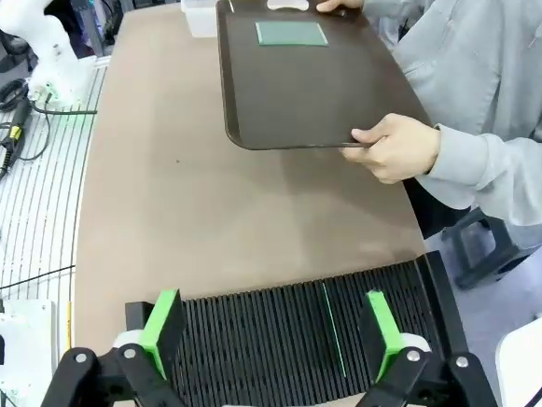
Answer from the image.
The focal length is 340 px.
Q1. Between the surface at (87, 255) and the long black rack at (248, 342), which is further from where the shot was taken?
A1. The surface at (87, 255), it's more distant.

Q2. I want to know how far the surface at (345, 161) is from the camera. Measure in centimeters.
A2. About 60.5 cm.

